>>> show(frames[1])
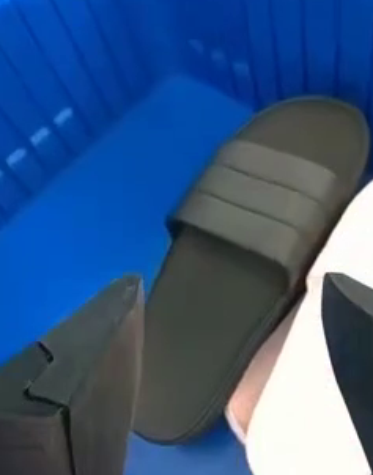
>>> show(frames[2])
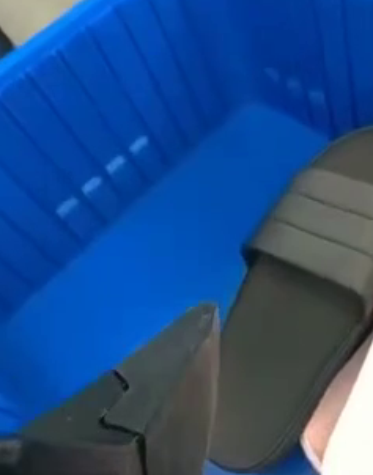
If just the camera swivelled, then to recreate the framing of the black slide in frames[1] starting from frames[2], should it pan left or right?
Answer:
right
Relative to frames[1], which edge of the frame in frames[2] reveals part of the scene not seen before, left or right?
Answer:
left
